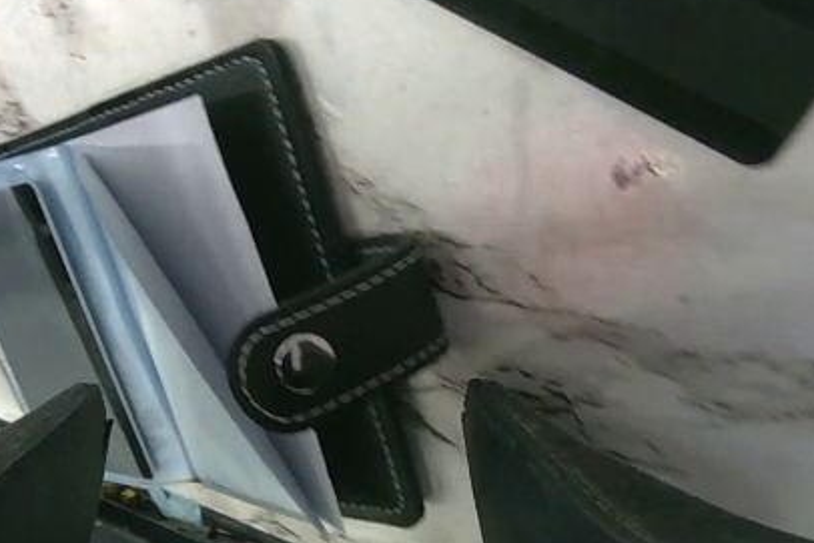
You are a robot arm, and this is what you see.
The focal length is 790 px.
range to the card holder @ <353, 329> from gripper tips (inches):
1.0
